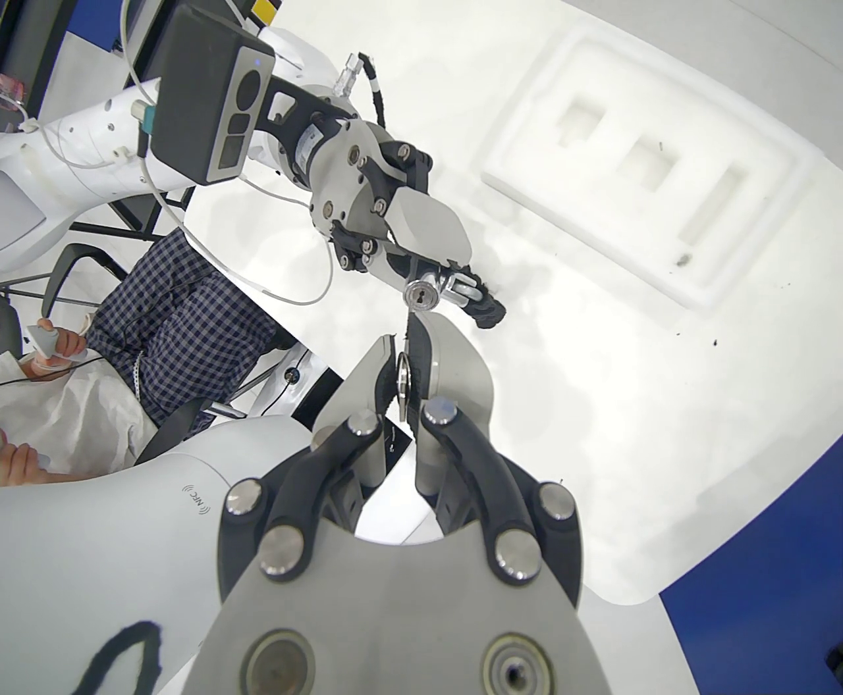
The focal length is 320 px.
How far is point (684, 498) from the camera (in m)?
0.386
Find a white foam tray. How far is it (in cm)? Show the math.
Position in the image: (627, 148)
Edge pixels: (593, 247), (701, 73)
Span in the image = sqrt((701 - 593)^2 + (247 - 73)^2) = 205 px
Actual span: about 22.5 cm
Distance from the camera = focal length * actual span / span in the image = 320 * 22.5 / 205 = 35.1 cm
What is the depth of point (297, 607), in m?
0.051
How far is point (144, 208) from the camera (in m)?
0.904
